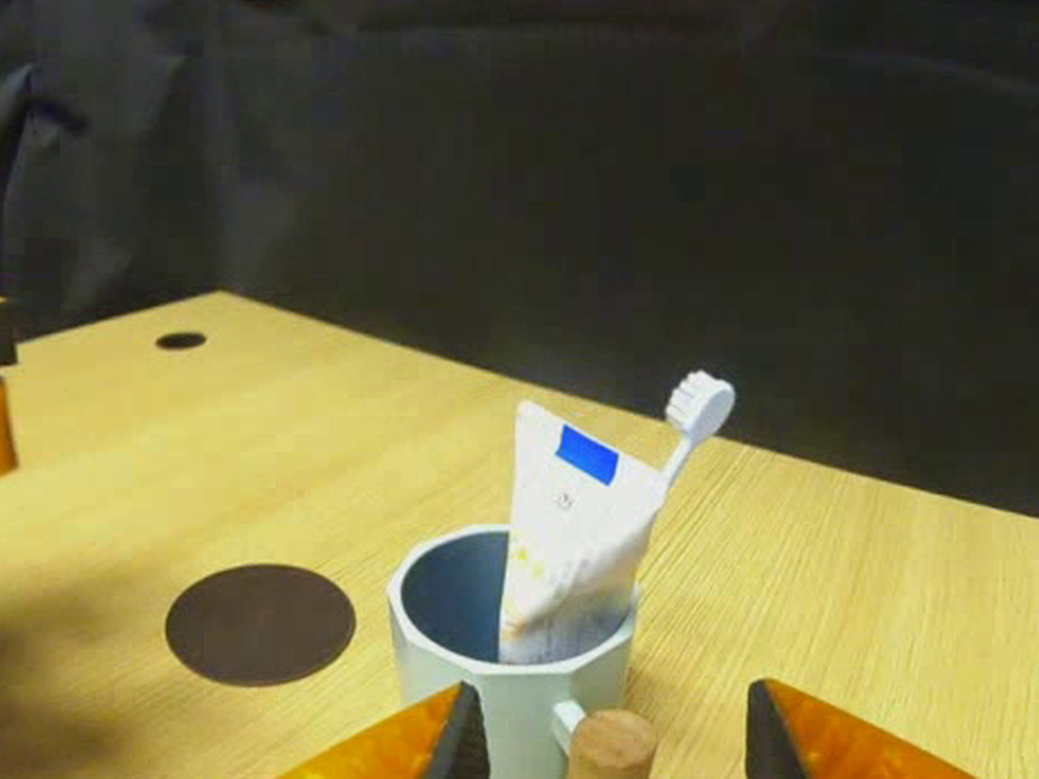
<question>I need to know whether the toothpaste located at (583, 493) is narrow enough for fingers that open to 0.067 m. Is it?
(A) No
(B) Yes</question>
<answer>B</answer>
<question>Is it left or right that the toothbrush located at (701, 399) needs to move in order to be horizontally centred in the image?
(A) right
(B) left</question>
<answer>B</answer>
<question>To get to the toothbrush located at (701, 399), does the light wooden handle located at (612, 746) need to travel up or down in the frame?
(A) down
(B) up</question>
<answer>B</answer>
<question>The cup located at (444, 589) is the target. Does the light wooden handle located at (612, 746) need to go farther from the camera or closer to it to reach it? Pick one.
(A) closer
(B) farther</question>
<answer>B</answer>
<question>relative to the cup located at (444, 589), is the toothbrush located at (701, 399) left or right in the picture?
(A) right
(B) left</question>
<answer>A</answer>
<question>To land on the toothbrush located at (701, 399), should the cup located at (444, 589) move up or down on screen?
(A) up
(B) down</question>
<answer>A</answer>
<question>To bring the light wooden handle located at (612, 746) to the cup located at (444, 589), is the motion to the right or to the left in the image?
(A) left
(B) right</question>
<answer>A</answer>
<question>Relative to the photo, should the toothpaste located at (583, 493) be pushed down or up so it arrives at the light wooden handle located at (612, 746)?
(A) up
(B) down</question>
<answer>B</answer>
